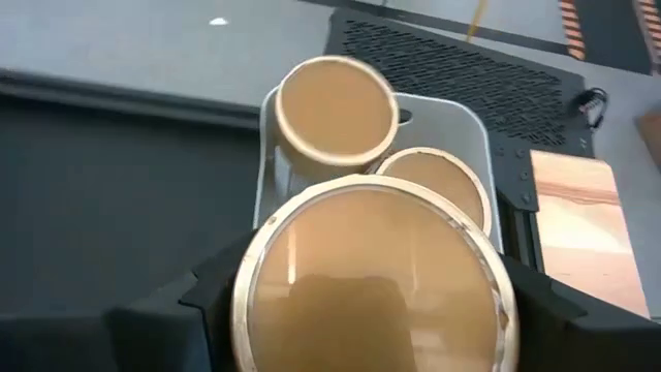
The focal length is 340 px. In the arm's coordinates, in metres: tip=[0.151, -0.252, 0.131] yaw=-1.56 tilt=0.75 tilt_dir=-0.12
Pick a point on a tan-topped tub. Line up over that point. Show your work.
Tan-topped tub: at (372, 279)
Spot straight below the gripper: (364, 245)
Offset right in the image ≈ -0.004 m
Offset up in the image ≈ -0.014 m
Image right, in the arm's axes = (cos(yaw), sin(yaw)) = (cos(-1.56), sin(-1.56)) = (0.011, -1.000)
Image up, in the arm's axes = (-sin(yaw), cos(yaw)) = (1.000, 0.011)
Move = offset right × image right + offset up × image up = -0.004 × (0.011, -1.000) + (-0.014) × (1.000, 0.011) = (-0.014, 0.004) m
New position = tip + move = (0.151, -0.252) + (-0.014, 0.004) = (0.137, -0.248) m
Length of the move = √((-0.014)² + 0.004²) = 0.015 m
Already lined up (within 0.02 m)? 0.015 < 0.02, so yes
